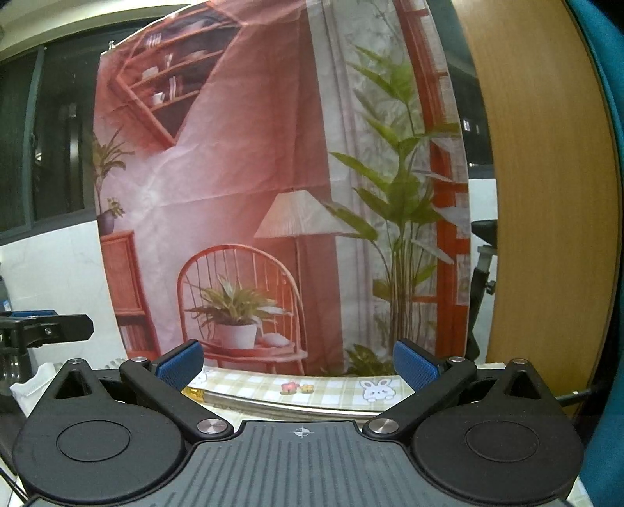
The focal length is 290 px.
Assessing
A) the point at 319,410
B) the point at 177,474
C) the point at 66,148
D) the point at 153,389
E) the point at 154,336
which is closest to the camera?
the point at 177,474

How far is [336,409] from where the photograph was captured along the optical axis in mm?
507

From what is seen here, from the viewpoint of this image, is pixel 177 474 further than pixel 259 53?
No

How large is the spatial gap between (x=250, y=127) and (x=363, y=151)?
0.32 m

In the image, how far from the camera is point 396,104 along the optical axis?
66.7cm

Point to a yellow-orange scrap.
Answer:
(194, 391)

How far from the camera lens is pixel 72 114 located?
5.057ft

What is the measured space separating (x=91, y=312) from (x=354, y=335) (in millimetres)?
1318

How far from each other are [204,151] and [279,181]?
0.25 meters

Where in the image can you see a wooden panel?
(546, 195)

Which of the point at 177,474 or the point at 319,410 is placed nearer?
the point at 177,474

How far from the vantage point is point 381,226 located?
2.466 feet

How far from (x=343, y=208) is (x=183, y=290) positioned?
558 mm

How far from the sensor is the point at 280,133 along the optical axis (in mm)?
737

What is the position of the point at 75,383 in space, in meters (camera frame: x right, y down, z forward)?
(-0.072, 0.036, 0.068)

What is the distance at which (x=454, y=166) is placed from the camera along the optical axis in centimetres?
67.7

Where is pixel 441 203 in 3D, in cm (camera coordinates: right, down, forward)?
(38.3, -18.6, 70.8)

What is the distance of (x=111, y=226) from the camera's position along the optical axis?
0.88m

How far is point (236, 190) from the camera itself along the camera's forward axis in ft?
2.59
